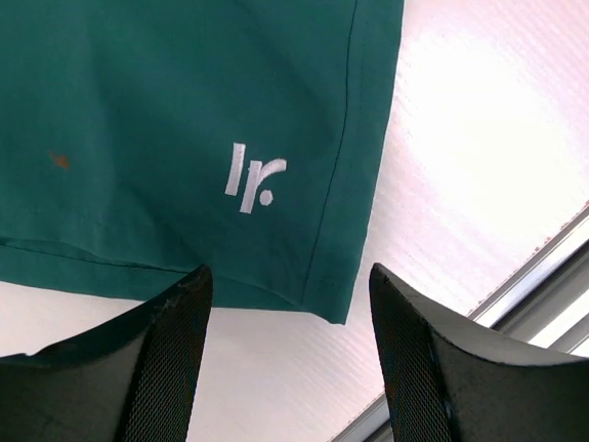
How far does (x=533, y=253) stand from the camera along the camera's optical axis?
19.7 cm

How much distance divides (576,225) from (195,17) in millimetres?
204

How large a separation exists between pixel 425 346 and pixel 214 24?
6.15 inches

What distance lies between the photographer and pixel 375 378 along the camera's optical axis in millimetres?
216

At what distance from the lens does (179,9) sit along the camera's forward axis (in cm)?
17.2

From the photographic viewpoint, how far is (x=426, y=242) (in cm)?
20.1

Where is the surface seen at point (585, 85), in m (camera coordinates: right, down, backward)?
(0.137, -0.064, -0.184)

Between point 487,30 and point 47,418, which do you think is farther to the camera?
point 487,30

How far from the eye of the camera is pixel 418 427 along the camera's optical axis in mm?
91

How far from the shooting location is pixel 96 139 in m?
0.18

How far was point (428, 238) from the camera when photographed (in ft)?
0.66

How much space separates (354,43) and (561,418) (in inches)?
6.23

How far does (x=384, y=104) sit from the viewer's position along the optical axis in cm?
17.6

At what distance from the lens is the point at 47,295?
219 mm

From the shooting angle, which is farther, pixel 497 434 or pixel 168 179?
pixel 168 179

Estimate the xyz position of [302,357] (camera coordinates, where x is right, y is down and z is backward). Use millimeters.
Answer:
(5, 73, -217)

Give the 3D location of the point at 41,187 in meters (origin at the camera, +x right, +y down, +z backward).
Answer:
(-0.122, -0.017, -0.191)

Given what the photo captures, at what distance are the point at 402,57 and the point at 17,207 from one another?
0.655ft

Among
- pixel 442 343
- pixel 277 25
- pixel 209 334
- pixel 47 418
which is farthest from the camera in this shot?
pixel 209 334

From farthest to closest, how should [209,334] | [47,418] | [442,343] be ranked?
1. [209,334]
2. [442,343]
3. [47,418]

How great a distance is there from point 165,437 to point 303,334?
126 mm

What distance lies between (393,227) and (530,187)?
6.9cm
